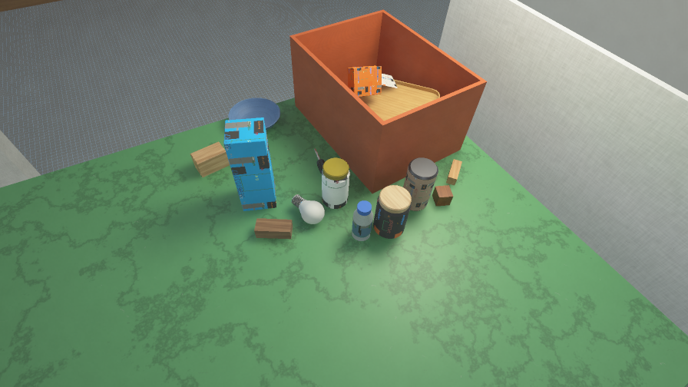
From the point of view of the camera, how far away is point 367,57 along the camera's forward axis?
113.8cm

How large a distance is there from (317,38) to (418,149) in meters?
0.408

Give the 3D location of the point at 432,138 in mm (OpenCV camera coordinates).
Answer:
(214, -133, 896)

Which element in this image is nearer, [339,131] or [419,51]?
[339,131]

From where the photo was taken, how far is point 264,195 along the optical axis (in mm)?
837

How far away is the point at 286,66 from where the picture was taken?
260.3 cm

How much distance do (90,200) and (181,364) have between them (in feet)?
1.558

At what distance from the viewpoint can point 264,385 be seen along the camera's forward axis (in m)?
0.642

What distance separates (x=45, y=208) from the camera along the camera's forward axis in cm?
85.4

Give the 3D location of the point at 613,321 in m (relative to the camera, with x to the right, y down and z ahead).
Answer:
(0.535, 0.254, 0.736)

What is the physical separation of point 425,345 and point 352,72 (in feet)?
2.116

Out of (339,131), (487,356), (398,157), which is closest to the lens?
(487,356)

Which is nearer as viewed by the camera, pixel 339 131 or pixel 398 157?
pixel 398 157

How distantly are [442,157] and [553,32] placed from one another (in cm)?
41.7

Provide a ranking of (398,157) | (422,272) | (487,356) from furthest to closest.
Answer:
(398,157) → (422,272) → (487,356)

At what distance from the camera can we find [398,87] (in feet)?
3.408

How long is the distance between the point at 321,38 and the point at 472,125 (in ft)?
2.100

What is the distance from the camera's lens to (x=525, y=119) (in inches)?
44.02

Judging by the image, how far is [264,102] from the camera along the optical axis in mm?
1083

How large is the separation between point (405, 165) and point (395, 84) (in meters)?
0.281

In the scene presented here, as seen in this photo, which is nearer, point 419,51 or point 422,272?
point 422,272

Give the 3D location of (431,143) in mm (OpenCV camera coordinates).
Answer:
(214, -121, 910)

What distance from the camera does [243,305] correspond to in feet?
2.391
